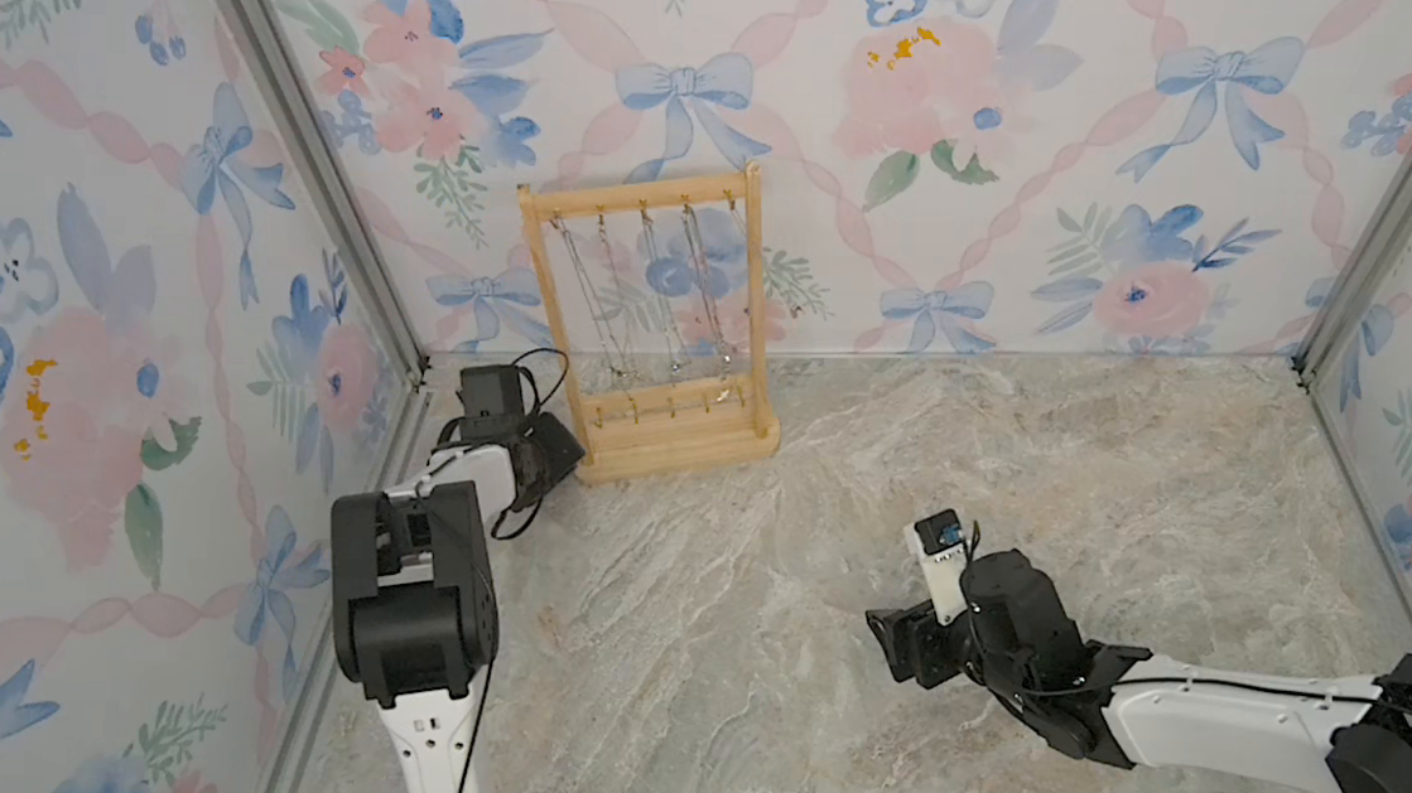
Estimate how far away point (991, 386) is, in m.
1.22
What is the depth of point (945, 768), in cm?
89.7
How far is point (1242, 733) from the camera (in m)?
0.56
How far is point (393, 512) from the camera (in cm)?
65.7
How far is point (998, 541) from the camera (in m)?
1.06
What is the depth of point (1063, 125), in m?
1.02
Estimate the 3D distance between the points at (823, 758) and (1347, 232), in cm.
86.3
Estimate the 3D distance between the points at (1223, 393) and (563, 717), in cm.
88.6
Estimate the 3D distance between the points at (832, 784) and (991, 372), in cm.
57.8
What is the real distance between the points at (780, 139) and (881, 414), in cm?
35.0
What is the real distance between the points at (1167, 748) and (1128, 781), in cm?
30.0
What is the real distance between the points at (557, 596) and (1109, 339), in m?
0.78
